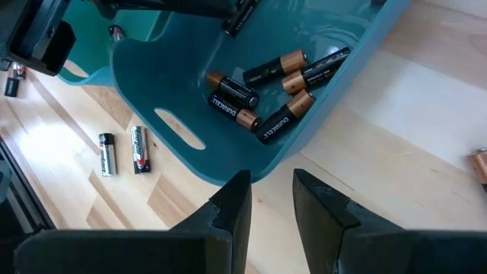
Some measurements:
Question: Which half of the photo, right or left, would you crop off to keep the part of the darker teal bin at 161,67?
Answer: Right.

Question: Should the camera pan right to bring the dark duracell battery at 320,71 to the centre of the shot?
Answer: Yes.

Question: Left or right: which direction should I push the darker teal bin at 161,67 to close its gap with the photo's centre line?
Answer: Right.

